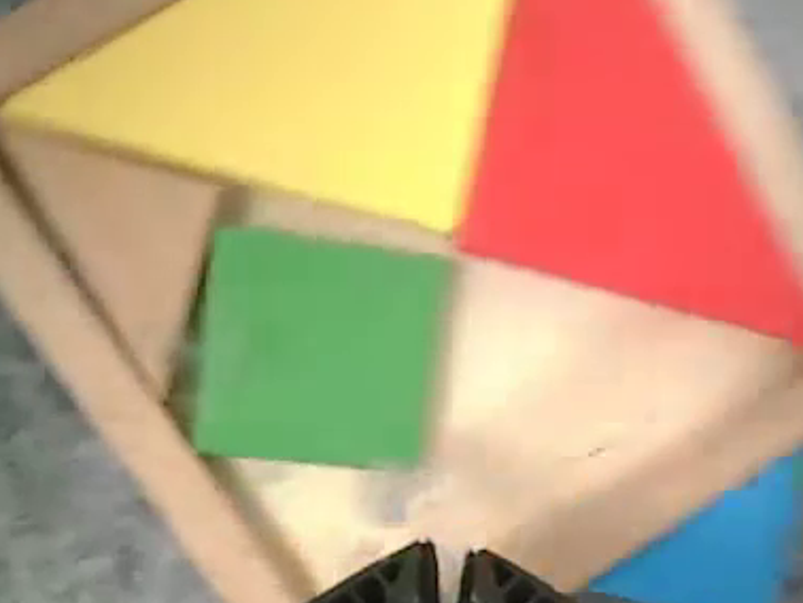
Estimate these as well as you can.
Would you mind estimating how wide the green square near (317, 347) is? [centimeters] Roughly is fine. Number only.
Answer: 4
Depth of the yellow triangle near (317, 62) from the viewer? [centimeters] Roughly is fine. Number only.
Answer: 15
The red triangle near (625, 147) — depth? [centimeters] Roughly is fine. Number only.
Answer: 16
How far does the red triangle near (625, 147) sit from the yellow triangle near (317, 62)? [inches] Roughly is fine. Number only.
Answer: 2
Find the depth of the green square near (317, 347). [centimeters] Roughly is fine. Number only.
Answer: 15
